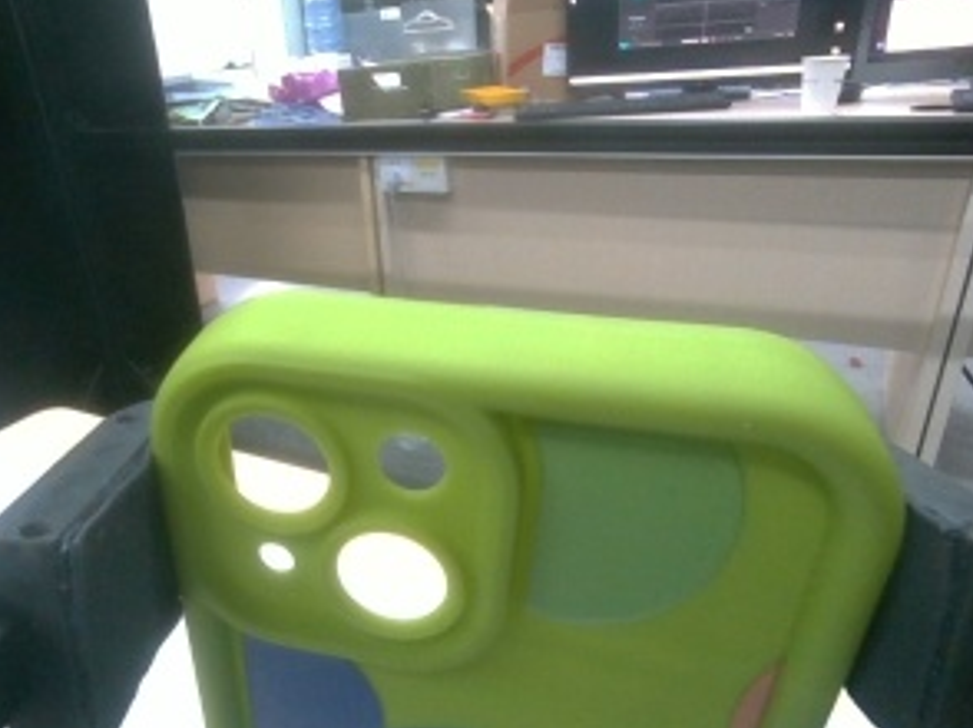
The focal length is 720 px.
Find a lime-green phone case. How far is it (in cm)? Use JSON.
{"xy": [557, 590], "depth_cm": 7.8}
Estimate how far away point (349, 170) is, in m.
1.725
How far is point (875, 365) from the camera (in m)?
1.851
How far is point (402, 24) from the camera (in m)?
4.096
